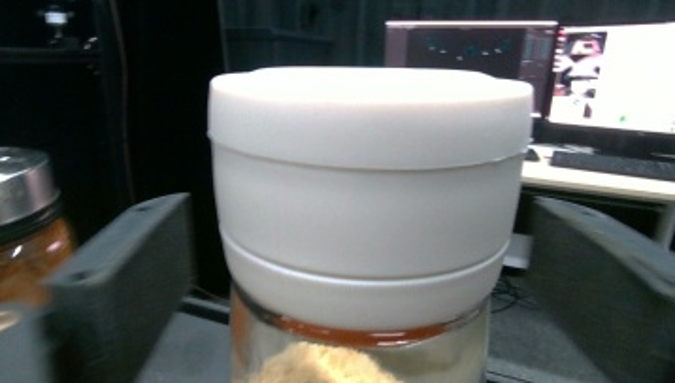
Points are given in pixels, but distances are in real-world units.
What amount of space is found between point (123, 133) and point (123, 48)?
0.834ft

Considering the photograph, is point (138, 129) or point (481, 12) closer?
point (138, 129)

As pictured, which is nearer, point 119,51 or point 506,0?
point 119,51

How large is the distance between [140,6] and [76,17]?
0.173m

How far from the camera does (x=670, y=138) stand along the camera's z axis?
1.409m

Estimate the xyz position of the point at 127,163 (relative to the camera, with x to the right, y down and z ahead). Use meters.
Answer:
(-0.675, -0.091, 1.283)

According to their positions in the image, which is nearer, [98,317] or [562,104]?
[98,317]

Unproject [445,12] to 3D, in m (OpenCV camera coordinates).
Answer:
(0.558, -0.925, 2.122)

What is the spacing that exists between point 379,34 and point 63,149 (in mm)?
1577

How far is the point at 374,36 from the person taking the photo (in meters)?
2.133

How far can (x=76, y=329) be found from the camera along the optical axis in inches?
2.77

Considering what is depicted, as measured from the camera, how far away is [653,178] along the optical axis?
1238mm

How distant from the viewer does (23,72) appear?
3.259 feet

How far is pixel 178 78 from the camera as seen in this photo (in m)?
1.208

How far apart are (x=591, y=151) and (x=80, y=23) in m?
1.737

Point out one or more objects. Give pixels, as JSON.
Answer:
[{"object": "thick white lid", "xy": [368, 178]}]

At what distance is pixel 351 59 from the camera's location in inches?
84.59

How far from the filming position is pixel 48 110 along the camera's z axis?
1.078 m
